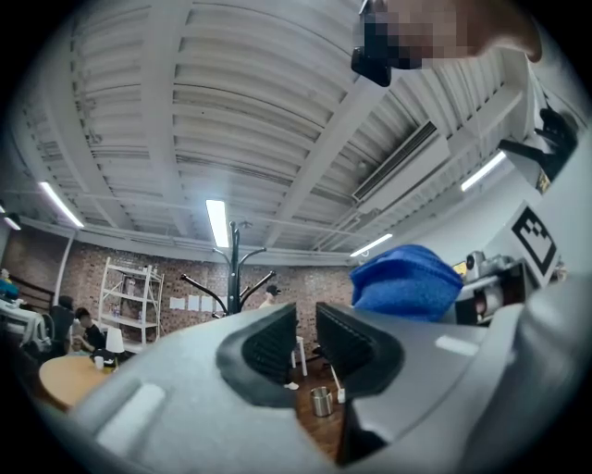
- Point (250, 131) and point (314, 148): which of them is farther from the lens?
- I think point (314, 148).
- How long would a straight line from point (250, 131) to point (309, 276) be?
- roughly 3.05 m
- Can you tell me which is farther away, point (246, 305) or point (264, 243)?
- Point (264, 243) is further away.
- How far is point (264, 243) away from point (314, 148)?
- 2.14 m or so.
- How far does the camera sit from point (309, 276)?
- About 3.31 m from the camera.
